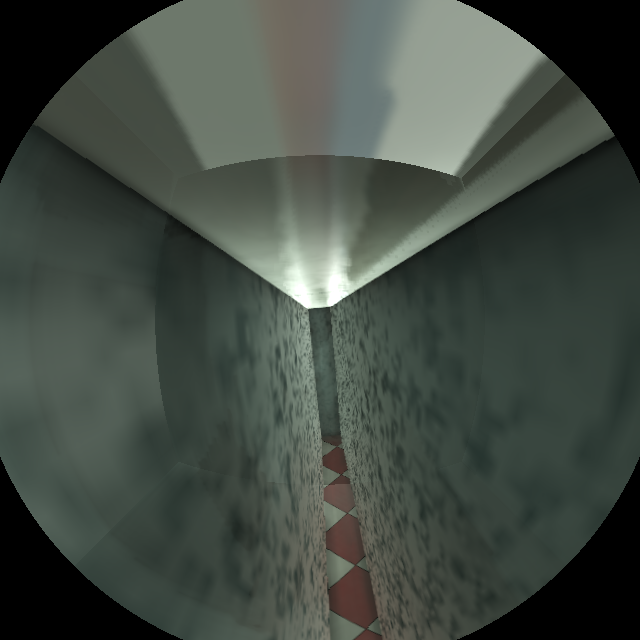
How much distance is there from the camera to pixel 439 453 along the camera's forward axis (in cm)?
12.6

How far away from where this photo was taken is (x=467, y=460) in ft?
0.29

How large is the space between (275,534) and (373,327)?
30.1 centimetres

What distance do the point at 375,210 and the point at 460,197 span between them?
0.129 feet

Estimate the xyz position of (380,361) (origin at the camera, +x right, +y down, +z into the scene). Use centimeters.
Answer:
(9.0, 6.2, 29.9)

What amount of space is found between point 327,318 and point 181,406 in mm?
1269

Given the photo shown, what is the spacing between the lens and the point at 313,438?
25.23 inches

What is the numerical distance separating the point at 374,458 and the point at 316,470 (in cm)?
35.0

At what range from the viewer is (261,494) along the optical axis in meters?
0.11

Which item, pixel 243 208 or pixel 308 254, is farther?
pixel 308 254

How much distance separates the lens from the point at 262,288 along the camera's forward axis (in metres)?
0.21

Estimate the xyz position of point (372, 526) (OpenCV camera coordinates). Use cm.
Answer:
(13.3, 52.4, 33.6)

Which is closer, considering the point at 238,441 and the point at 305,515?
the point at 238,441

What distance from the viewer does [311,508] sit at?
0.32m

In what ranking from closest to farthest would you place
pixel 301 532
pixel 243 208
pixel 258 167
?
pixel 258 167 < pixel 243 208 < pixel 301 532

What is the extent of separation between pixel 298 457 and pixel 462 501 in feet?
0.88

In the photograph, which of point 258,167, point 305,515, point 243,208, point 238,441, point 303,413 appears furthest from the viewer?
point 303,413

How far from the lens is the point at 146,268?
0.05m

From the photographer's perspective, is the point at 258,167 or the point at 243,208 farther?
the point at 243,208

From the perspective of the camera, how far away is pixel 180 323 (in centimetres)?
6.8

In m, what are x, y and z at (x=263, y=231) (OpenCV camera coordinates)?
(-0.028, -0.044, 0.096)

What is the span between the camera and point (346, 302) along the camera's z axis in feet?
1.95

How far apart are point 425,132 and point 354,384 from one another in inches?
23.25
